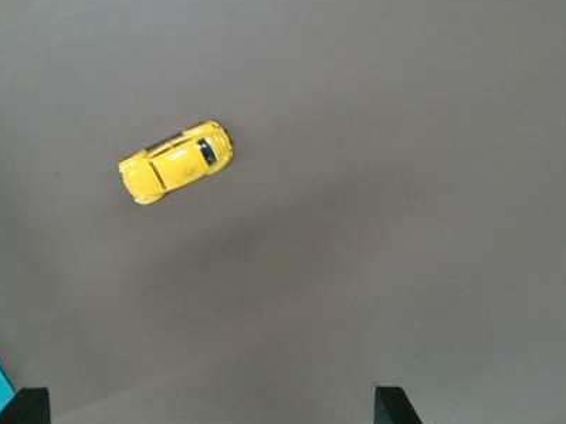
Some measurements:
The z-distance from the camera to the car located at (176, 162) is 0.487 meters.
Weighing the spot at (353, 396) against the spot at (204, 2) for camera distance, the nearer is the spot at (204, 2).
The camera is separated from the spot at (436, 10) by 0.496 meters.
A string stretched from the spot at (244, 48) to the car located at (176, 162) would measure 0.119 meters.
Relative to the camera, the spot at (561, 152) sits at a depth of 0.551 meters.
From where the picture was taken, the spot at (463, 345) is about 0.613 meters away.
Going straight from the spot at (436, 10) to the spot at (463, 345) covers 0.350 meters.
